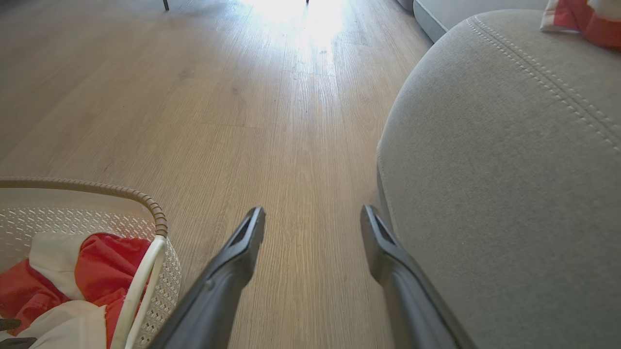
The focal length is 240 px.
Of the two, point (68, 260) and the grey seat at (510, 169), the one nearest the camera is the grey seat at (510, 169).
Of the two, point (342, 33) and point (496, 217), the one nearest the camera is point (496, 217).
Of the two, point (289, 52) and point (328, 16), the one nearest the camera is point (289, 52).
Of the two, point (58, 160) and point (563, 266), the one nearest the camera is point (563, 266).
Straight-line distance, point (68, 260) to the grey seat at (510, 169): 472 millimetres.
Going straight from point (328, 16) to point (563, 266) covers 1298 millimetres.
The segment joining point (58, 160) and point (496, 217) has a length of 713 millimetres.
